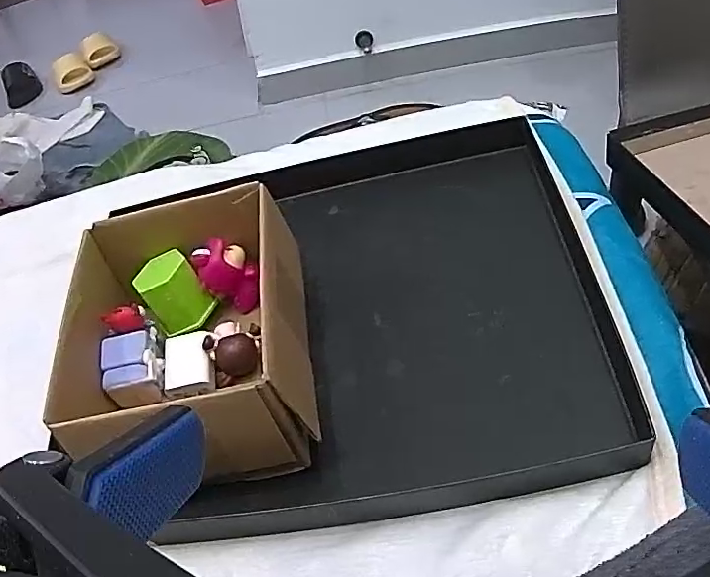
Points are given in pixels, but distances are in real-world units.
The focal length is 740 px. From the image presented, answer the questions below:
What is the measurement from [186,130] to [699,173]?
1.348 metres

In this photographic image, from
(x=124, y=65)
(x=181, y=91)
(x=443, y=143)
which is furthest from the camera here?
(x=124, y=65)

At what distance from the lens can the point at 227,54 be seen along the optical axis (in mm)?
1977

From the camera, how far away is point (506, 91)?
64.23 inches

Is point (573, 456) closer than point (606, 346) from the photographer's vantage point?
Yes

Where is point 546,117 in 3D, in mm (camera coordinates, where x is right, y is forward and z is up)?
(194, 722, 174)

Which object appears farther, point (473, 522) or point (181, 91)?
point (181, 91)

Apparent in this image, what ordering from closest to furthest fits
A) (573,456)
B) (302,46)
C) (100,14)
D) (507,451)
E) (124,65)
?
1. (573,456)
2. (507,451)
3. (302,46)
4. (124,65)
5. (100,14)

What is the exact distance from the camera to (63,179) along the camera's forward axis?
1670mm

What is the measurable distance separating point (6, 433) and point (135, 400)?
143 mm

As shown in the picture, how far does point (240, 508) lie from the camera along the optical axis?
0.481m

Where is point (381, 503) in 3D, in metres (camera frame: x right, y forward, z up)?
(0.014, 0.441, -0.131)

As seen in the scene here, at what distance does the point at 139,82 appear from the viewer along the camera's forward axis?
1955 mm

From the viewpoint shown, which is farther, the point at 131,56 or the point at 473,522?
the point at 131,56

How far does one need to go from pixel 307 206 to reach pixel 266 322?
25.0 cm

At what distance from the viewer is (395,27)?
1.677 meters

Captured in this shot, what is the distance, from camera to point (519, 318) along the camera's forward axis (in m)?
0.550

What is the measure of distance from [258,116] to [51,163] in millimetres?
541

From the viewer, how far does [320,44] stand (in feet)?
5.574

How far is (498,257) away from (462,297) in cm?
5.1

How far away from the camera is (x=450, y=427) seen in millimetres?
501

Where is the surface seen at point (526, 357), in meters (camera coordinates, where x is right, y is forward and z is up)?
(0.123, 0.527, -0.051)
